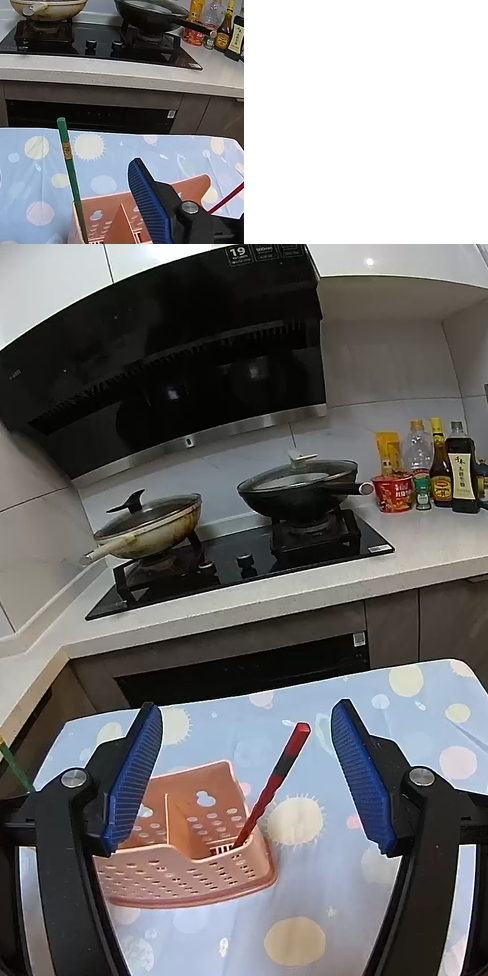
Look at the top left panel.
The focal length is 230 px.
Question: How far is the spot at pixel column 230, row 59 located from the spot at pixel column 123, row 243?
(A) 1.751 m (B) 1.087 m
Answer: (B) 1.087 m

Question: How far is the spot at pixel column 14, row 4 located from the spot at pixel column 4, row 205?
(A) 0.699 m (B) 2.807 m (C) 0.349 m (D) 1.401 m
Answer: (A) 0.699 m

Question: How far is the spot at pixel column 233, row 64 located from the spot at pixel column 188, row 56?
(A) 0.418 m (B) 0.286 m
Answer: (B) 0.286 m

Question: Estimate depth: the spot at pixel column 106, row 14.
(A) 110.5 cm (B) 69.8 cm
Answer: (A) 110.5 cm

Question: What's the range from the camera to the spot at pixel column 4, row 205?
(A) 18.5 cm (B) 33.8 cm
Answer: (B) 33.8 cm

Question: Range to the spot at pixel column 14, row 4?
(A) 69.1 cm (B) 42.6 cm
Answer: (A) 69.1 cm

